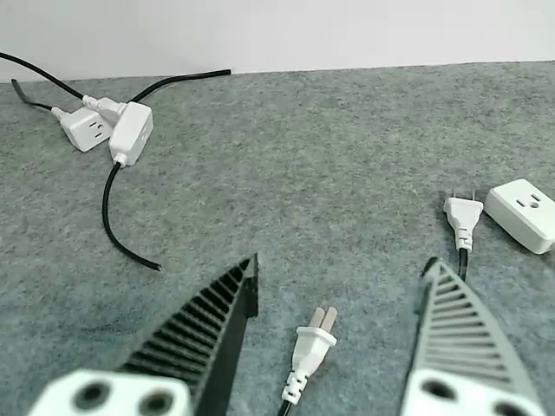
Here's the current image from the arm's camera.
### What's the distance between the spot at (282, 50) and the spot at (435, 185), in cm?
approximately 21.4 cm

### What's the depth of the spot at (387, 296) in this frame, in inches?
approximately 9.3 in

